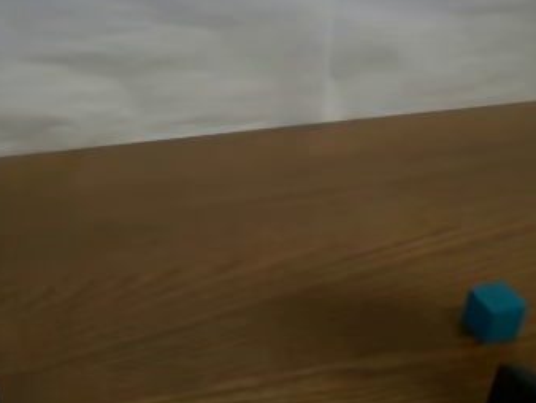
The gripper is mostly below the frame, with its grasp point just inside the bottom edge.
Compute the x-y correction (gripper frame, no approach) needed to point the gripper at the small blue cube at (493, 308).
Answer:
Move the gripper 153 mm to the right and 131 mm down.
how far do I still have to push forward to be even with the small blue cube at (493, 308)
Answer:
Around 202 mm to go.
